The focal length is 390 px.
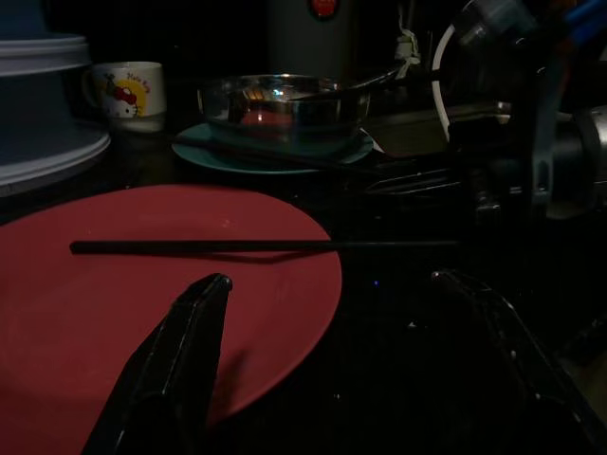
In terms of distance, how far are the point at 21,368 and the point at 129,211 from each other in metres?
0.14

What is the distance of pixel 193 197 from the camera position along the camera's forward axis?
0.973 feet

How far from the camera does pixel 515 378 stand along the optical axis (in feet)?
0.23

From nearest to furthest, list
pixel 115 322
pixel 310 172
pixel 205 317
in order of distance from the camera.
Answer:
pixel 205 317
pixel 115 322
pixel 310 172

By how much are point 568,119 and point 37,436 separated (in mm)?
284

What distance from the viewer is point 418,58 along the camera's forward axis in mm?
697

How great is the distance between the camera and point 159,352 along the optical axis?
7.5cm

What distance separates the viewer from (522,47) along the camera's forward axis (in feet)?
0.56

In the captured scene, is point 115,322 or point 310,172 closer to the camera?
point 115,322

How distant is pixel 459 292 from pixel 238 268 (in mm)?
159

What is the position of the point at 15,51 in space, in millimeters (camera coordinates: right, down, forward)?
(-227, -131, 297)

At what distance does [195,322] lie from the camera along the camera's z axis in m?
0.08

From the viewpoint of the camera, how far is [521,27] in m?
0.17

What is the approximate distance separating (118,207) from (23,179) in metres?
0.12

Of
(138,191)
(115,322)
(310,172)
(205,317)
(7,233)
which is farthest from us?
(310,172)

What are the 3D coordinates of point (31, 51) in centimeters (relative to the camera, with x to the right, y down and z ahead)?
(-22.3, -13.6, 30.7)

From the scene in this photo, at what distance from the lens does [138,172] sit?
0.38m

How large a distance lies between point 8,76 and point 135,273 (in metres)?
0.21

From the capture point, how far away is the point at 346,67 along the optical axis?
56.5 cm

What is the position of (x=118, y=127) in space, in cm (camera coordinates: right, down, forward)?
(-24.0, -11.8, 48.2)

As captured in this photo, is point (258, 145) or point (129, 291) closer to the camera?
point (129, 291)

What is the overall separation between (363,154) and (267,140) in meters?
0.10

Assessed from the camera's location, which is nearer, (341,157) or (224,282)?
(224,282)
